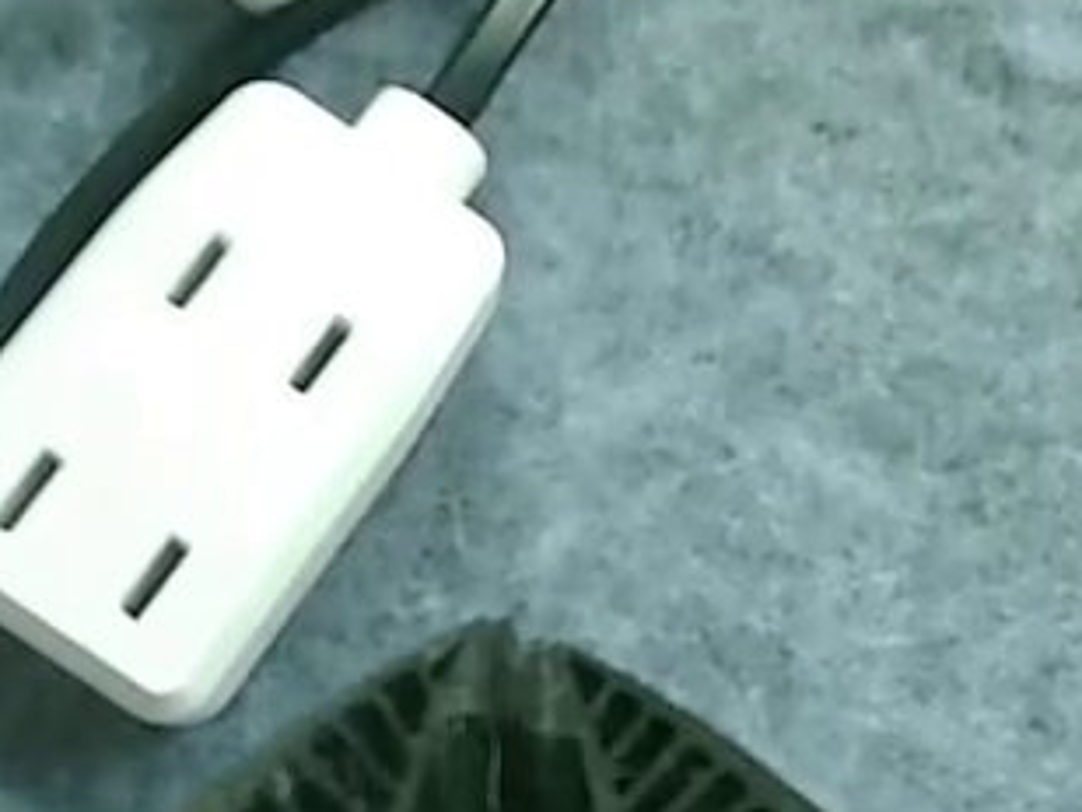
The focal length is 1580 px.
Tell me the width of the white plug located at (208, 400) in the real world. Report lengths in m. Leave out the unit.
0.030
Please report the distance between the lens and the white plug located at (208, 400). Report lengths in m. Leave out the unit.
0.125
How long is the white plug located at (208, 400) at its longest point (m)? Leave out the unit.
0.057
